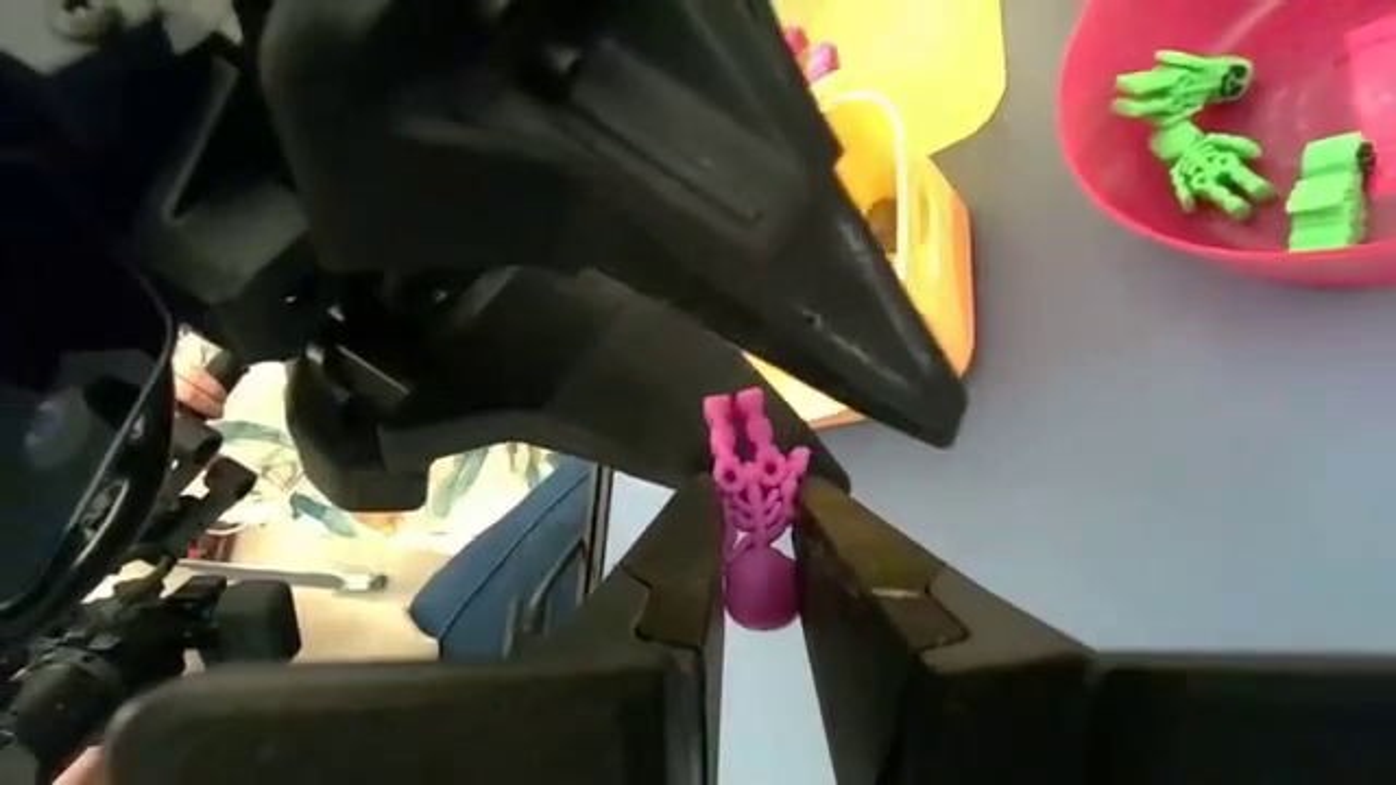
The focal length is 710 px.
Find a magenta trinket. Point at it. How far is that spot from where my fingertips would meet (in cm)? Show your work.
Where the fingertips would meet: at (761, 511), depth ≈ 10.9 cm
Magenta trinket: at (755, 485), depth ≈ 10.1 cm
Forward = object depth - fingertip depth = 10.1 - 10.9 = -0.8 cm
Right of the fingertips ≈ -0.2 cm
Down from the fingertips ≈ -0.5 cm
Total distance = √(forward² + right² + down²) = √((-0.8)² + (-0.2)² + (-0.5)²) = 1.0 cm
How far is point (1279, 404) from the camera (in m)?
0.173
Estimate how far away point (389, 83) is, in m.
0.063
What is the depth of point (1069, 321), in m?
0.219
